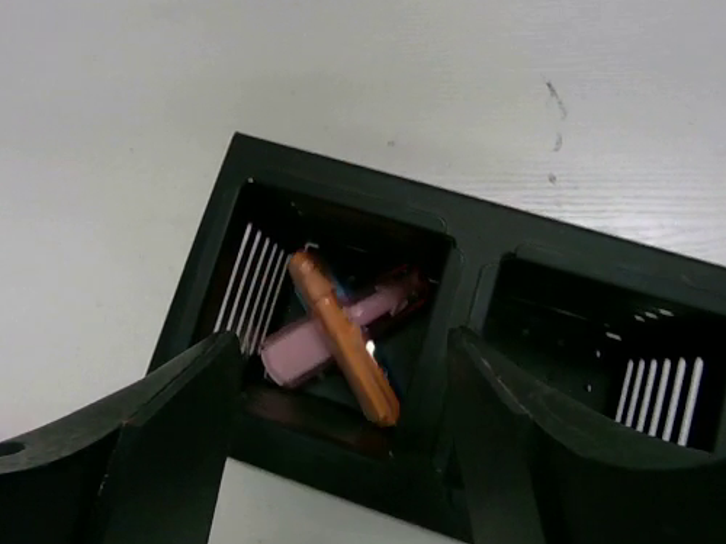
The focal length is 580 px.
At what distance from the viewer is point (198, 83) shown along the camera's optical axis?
355mm

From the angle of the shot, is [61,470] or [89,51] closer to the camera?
[61,470]

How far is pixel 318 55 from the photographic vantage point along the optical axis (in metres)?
0.350

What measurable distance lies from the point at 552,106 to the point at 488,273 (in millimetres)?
185

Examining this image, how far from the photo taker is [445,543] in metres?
0.297

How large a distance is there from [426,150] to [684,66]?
0.157m

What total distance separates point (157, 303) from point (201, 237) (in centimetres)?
14.9

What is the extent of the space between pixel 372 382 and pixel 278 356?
0.150 feet

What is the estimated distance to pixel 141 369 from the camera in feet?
1.075

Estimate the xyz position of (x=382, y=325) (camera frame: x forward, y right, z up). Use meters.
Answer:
(0.282, 0.010, -0.026)

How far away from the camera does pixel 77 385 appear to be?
330 millimetres

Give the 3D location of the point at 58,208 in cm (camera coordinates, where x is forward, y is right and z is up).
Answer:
(34.9, -18.6, 3.9)

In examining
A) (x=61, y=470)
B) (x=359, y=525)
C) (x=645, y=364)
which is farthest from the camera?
(x=359, y=525)

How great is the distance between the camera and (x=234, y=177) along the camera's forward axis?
20.2 cm

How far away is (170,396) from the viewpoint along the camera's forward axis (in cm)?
9.7

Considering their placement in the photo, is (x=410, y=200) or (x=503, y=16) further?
(x=503, y=16)

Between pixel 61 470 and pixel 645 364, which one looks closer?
pixel 61 470

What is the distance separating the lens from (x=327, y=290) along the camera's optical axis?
10.54 inches

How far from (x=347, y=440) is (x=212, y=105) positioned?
23.9cm

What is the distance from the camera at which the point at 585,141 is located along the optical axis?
12.79 inches

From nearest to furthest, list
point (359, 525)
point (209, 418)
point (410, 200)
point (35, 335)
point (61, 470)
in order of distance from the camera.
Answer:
point (61, 470), point (209, 418), point (410, 200), point (359, 525), point (35, 335)

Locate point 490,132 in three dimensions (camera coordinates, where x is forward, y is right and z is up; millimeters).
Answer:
(331, 73, 81)

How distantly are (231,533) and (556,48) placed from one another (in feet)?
1.086
